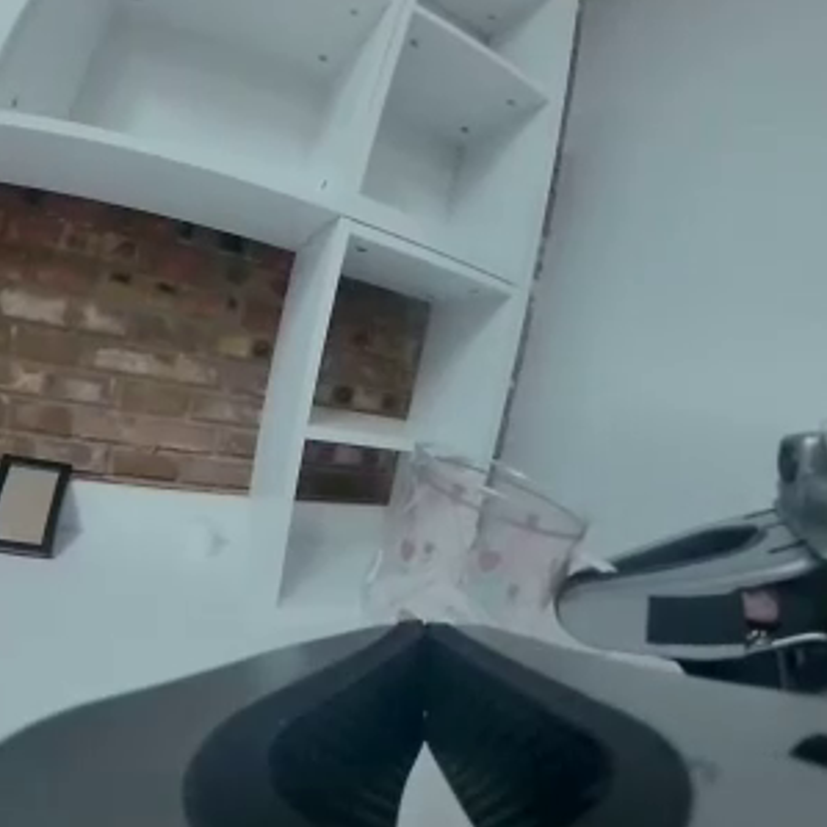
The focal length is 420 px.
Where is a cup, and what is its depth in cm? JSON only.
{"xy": [479, 535], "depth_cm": 15.2}
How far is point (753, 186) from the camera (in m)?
0.607
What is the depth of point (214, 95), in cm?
53.8
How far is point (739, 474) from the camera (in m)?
0.610
